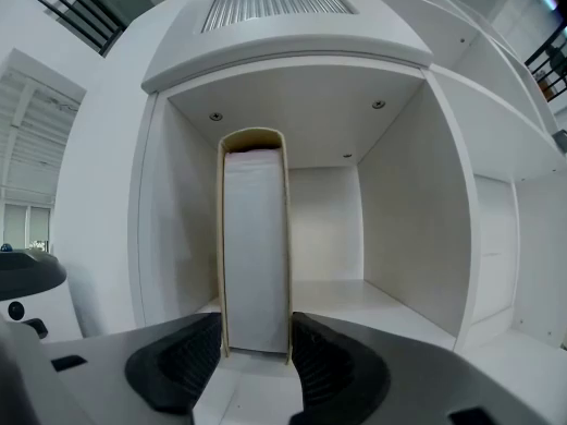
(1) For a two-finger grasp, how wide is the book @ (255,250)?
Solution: 4.6 cm.
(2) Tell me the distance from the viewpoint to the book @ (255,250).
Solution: 10.0 cm.
